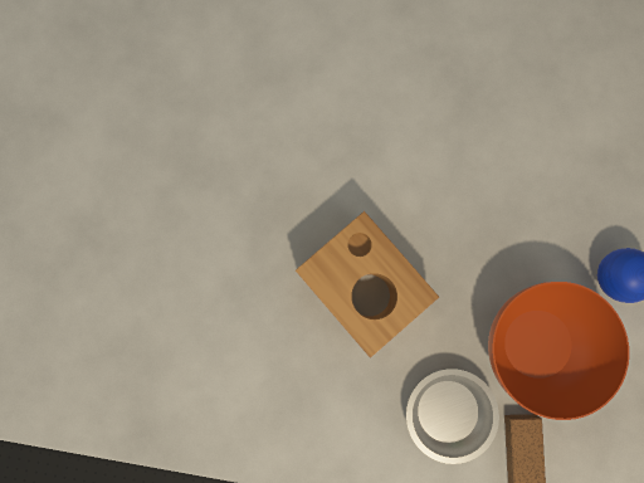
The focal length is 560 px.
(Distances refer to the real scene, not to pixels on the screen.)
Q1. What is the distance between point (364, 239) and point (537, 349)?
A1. approximately 0.15 m

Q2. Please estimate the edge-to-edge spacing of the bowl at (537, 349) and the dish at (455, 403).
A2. approximately 0.01 m

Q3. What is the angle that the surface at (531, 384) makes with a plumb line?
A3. approximately 50 degrees

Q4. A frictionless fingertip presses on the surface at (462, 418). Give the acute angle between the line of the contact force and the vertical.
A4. approximately 0 degrees

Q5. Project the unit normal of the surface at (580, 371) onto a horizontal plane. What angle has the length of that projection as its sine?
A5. approximately 46 degrees

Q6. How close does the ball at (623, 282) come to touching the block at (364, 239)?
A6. approximately 0.12 m

